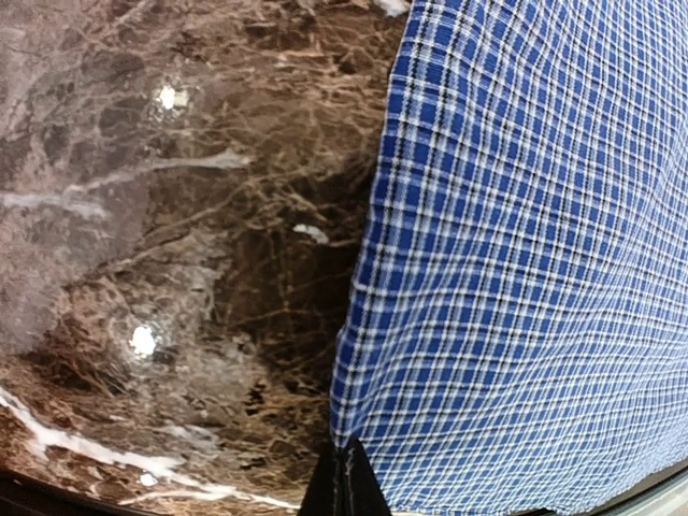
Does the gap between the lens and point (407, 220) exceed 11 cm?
no

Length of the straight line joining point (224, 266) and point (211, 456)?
6.2 cm

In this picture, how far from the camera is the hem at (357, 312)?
8.8 cm

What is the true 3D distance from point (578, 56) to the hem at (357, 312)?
10.1 cm

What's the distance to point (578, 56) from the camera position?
8.3 cm

